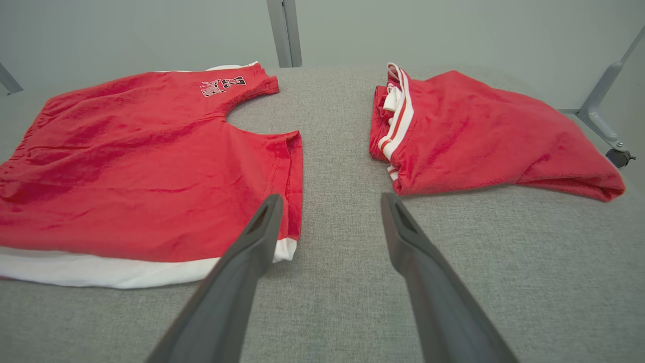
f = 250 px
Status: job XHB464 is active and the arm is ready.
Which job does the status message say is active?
The active job is XHB464.
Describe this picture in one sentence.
Two red garments with white trim lie on a grey surface, one spread out on the left and one bundled up on the right, with two dark gripper fingers in the foreground.
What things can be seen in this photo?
two red and white garments, grey surface, gripper fingers, metal supports
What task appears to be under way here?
handling or folding clothes
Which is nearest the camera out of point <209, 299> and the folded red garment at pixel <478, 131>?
Point <209, 299>.
